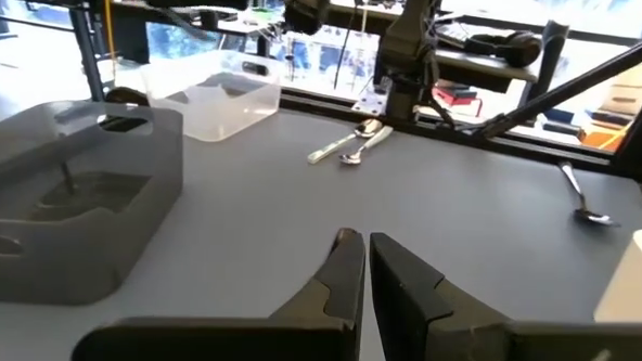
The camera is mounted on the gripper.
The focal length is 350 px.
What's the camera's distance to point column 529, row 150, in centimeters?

54.6

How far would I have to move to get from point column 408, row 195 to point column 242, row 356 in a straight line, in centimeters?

40.5

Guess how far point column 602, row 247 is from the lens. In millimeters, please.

369

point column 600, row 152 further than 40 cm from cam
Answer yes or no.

Yes

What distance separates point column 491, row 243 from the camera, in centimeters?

35.9

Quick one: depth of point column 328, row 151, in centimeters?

49.4

